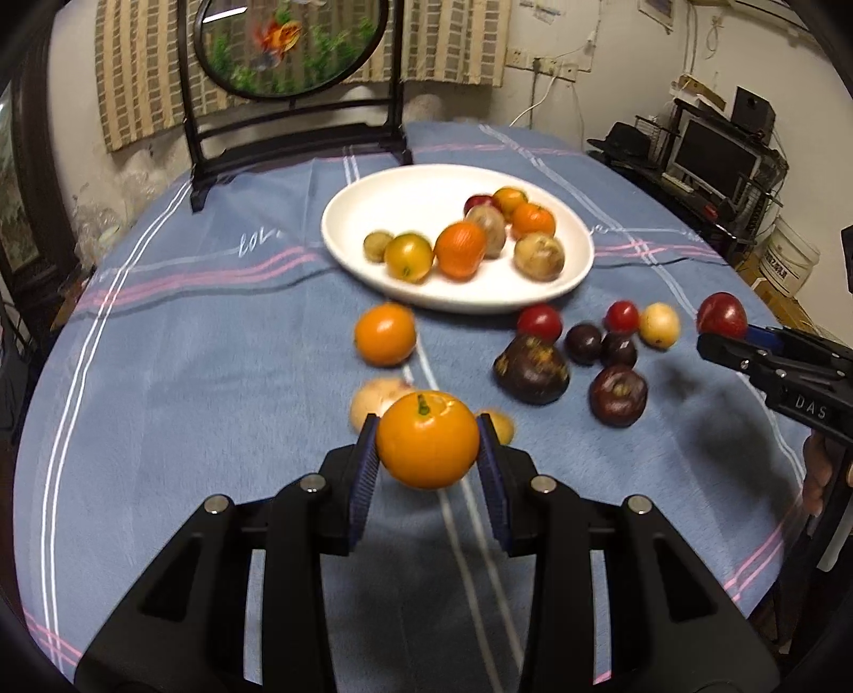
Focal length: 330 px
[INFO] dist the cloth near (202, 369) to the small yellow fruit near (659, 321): 35 centimeters.
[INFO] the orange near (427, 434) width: 3 centimeters.
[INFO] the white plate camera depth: 35 centimeters.
